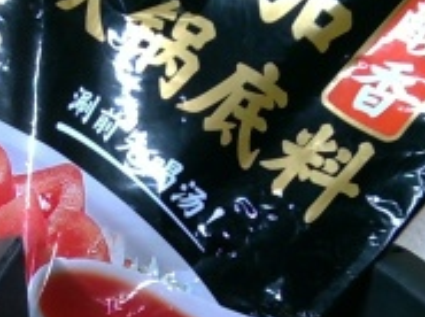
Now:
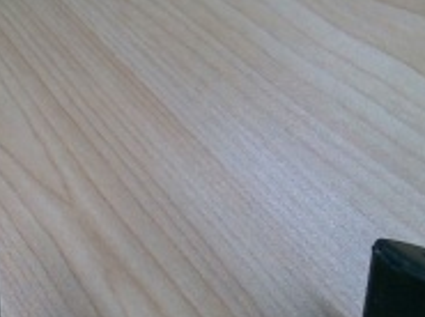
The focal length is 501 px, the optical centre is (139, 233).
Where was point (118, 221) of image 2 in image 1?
hidden
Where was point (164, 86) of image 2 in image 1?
hidden
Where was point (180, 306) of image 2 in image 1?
out of view
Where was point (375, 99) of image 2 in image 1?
out of view
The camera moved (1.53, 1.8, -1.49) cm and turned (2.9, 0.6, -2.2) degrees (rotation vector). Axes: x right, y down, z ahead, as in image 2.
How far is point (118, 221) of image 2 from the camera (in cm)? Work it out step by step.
Same point in image 1: hidden, so can't triangulate
Depth ~ 13.1 cm
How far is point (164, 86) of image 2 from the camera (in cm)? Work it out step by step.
Same point in image 1: hidden, so can't triangulate
Depth ~ 14.6 cm
